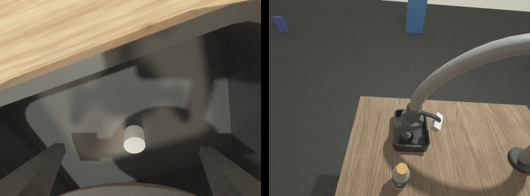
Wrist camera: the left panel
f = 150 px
From the lens, the tray at (147, 96) is about 0.107m away.
A straight line from the cap at (134, 139) to point (91, 116) would be 0.036m long.
The distance from the camera to the cap at (134, 139) is 0.106m.
Depth comparison of point (185, 140) and point (72, 3): the farther is point (185, 140).
